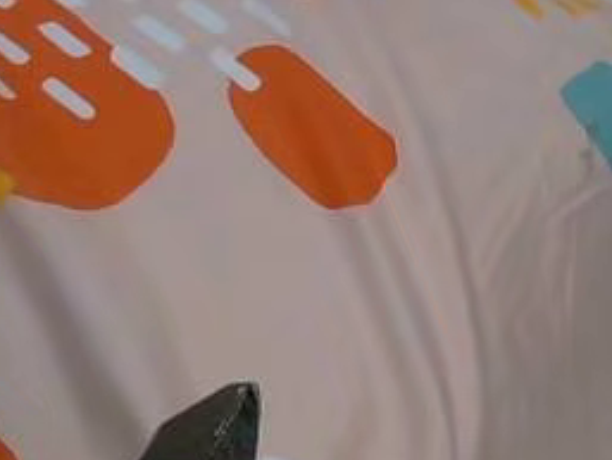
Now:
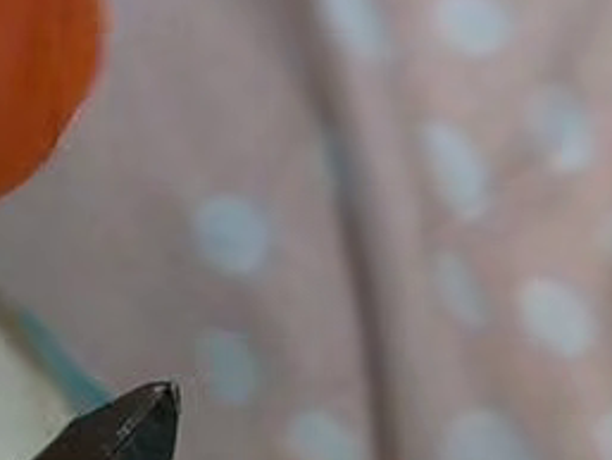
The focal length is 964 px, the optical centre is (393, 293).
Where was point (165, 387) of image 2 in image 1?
on the gripper
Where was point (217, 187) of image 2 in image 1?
out of view
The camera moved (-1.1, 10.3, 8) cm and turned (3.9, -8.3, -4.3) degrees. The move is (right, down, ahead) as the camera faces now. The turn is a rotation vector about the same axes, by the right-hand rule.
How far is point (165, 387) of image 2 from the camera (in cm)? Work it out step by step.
Same point in image 1: it moves with the camera, so can't triangulate
Estimated depth ≈ 11.3 cm
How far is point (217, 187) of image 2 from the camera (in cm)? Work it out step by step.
Same point in image 1: out of view, so can't triangulate
Estimated depth ≈ 14.9 cm
